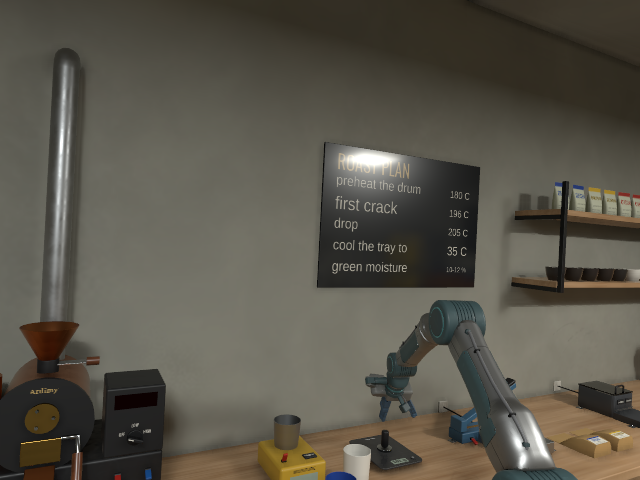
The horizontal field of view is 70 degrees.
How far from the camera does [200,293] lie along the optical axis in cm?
152.0

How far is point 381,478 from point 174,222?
3.409ft

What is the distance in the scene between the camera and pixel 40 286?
131.1 centimetres

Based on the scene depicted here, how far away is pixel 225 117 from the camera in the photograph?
1545mm

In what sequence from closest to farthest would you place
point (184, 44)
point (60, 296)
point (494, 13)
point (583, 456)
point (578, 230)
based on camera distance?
point (60, 296) < point (184, 44) < point (583, 456) < point (494, 13) < point (578, 230)

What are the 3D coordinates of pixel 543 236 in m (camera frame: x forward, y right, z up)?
(2.293, 1.127, 0.018)

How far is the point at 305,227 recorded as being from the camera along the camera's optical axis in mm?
1690

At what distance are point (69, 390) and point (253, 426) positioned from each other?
720mm

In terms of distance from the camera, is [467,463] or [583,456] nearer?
[467,463]

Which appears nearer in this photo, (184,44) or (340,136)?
(184,44)

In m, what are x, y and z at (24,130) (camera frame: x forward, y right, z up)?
(1.285, -0.835, 0.309)

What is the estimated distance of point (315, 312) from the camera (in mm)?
1717

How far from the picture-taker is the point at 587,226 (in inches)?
96.58

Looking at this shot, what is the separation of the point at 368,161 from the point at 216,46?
692mm

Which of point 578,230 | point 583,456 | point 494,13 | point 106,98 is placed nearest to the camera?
point 106,98

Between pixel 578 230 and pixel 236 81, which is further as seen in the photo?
pixel 578 230

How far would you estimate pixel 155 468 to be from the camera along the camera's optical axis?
3.805 feet

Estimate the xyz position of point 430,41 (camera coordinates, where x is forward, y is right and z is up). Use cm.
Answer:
(193.8, 47.1, 84.6)

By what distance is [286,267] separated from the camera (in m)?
1.659

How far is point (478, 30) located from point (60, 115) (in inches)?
69.19

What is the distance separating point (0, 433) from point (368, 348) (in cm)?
122.0

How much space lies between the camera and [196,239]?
151.0cm

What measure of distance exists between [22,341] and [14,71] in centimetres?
76.0
